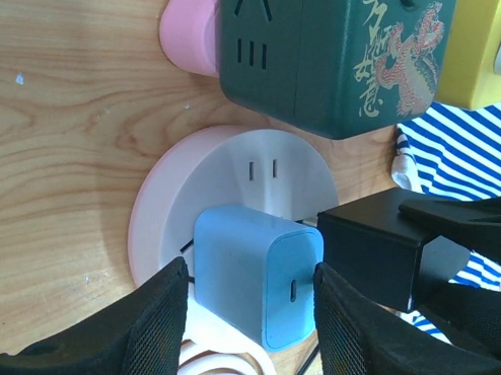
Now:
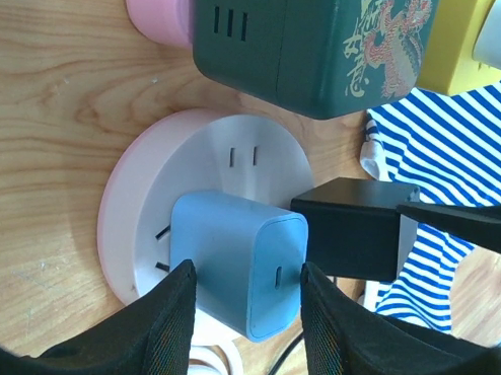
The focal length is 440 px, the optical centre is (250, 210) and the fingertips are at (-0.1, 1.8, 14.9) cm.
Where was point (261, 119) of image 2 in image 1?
[282, 133]
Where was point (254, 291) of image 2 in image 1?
[268, 303]
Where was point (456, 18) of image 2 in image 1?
[475, 34]
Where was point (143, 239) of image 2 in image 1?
[168, 252]
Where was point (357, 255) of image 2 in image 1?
[383, 273]
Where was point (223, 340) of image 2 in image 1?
[255, 350]
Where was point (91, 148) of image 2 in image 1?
[130, 171]
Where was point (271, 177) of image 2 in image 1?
[292, 191]
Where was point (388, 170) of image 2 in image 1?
[421, 184]
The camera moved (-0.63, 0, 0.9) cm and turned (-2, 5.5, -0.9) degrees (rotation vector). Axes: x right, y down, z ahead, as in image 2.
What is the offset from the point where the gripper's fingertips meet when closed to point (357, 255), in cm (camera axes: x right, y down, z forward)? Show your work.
Same point in image 1: (383, 273)
Lens distortion: small
Corrected for the turn = (383, 273) rotated by (2, -5.5, 0.9) degrees = (337, 258)
Shift in x = 337 - 357 = -20 px
Pixels from centre = 337 - 250 = 87 px
Depth = (focal length × move right - pixels from centre × move ahead) / shift = (440 × (-0.63) - 87 × 0.9) / (-20) = (-277.2 - 78.3) / (-20) = -355.5 / (-20) = 17.8 cm
Right of the camera = (x - centre x) × depth / focal length = (357 - 250) × 17.8 / 440 = 4.3 cm
Down from the camera = (y - centre y) × depth / focal length = (255 - 210) × 17.8 / 440 = 1.8 cm
From the fingertips = (right, down, depth) - fingertips = (4.3, 1.8, 17.8) - (-0.1, 1.8, 14.9) = (4.4, 0.0, 2.9) cm
Would the fingertips close on that exact spot? no
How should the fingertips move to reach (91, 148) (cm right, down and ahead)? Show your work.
Same point in image 1: (130, 171)
Lens distortion: small
Corrected for the turn = (130, 171) rotated by (2, -5.5, 0.9) degrees = (83, 152)
Shift in x = 83 - 91 = -8 px, too small to triangulate
Estimated depth ≈ 16.3 cm
Right of the camera = (x - centre x) × depth / focal length = (91 - 250) × 16.3 / 440 = -5.9 cm
Down from the camera = (y - centre y) × depth / focal length = (148 - 210) × 16.3 / 440 = -2.3 cm
From the fingertips = (right, down, depth) - fingertips = (-5.9, -2.3, 16.3) - (-0.1, 1.8, 14.9) = (-5.8, -4.1, 1.4) cm
Would the fingertips close on that exact spot? no
